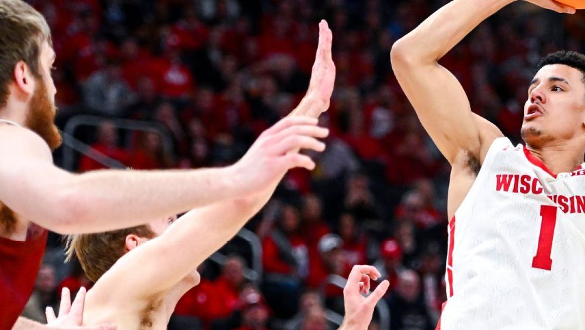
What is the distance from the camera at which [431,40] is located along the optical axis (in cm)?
456

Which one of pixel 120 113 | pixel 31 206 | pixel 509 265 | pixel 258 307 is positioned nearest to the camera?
pixel 31 206

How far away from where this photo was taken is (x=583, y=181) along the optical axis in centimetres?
443

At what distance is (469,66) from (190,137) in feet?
21.1

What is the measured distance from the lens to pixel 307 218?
42.5 ft

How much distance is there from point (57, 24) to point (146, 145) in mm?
3197

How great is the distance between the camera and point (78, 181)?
3.03 meters

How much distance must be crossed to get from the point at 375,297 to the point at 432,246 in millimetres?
8498

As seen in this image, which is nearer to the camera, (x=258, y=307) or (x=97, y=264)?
(x=97, y=264)

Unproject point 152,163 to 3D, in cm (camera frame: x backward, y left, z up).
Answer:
(-1246, 155, 1)

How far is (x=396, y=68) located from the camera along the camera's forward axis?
4655 millimetres

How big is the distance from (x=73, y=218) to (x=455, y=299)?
1.78m

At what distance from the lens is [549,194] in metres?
4.37

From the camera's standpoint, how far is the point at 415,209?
14.0 metres

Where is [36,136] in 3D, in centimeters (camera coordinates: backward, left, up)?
(-322, 73, 8)

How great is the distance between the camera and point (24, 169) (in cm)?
304

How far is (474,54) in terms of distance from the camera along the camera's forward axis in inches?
741

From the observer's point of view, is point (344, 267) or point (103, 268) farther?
point (344, 267)

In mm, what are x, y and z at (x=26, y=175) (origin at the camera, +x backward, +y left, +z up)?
(-3022, 709, -28)

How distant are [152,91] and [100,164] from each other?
88.7 inches

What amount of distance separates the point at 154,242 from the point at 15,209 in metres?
0.89

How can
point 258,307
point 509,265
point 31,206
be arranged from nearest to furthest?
point 31,206, point 509,265, point 258,307

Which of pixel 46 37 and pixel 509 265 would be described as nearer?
pixel 46 37
